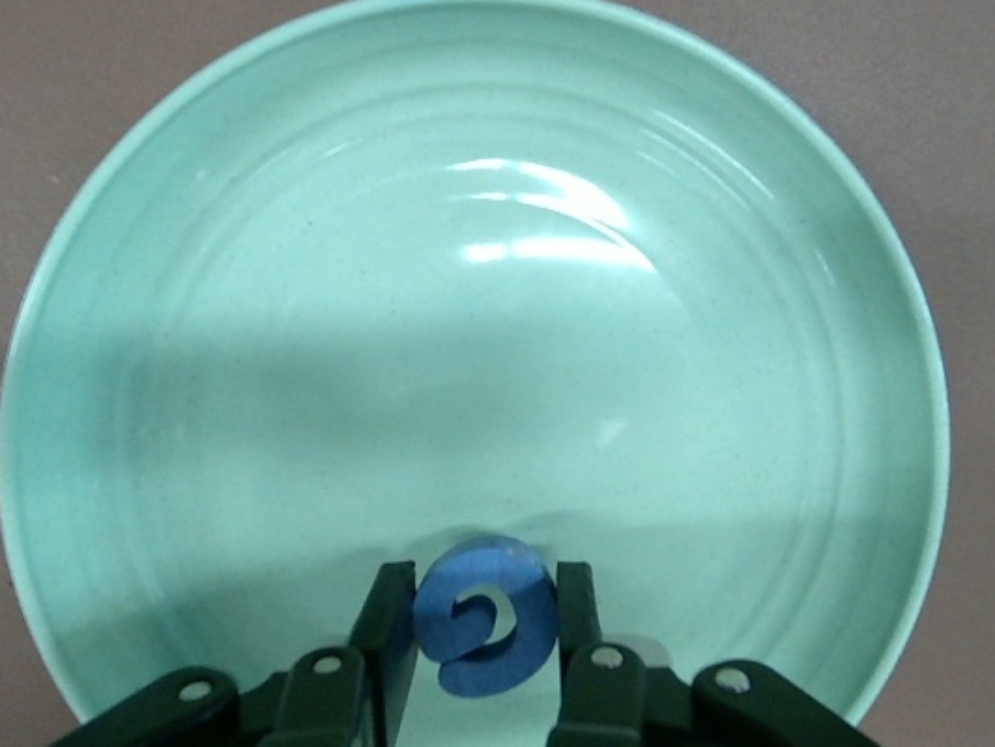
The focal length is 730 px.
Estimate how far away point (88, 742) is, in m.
0.097
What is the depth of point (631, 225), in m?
0.167
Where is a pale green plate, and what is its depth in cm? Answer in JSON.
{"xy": [462, 261], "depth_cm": 16.7}
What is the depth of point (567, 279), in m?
0.168
